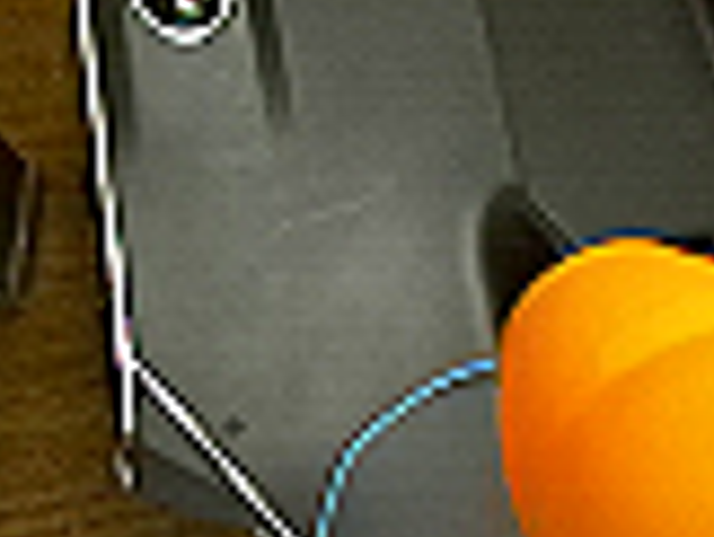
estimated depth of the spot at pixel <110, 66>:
422 millimetres
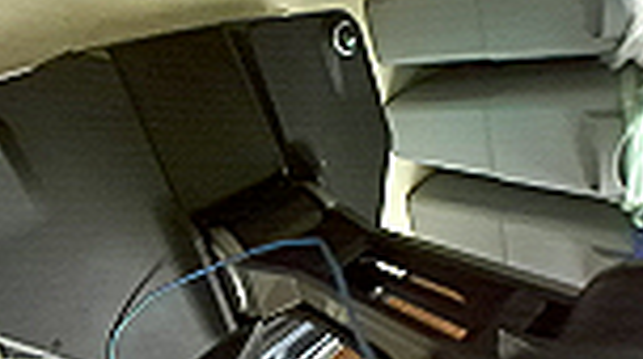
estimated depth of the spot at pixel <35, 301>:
414 millimetres
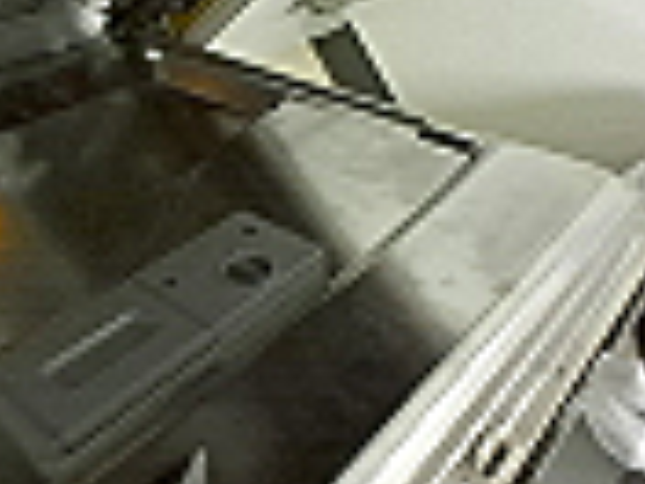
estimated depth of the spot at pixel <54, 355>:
318 millimetres
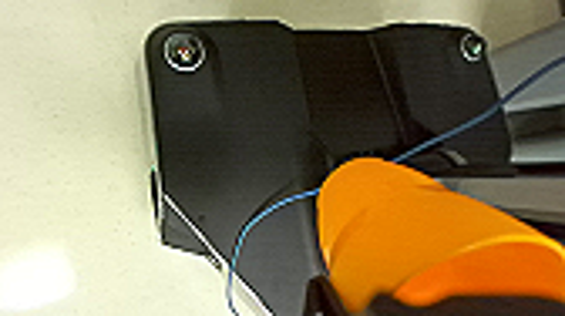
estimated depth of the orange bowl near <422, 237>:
134 millimetres
